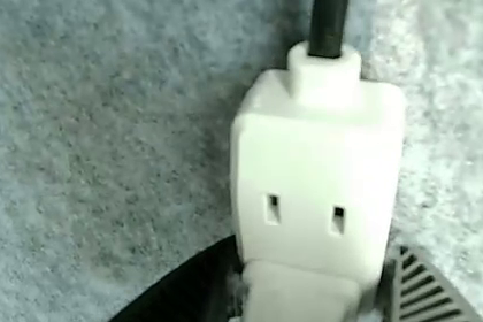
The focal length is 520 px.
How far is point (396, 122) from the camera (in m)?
0.099
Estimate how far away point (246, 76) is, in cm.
12.2
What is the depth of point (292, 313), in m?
0.109
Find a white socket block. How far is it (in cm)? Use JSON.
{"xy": [319, 132], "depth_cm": 9.7}
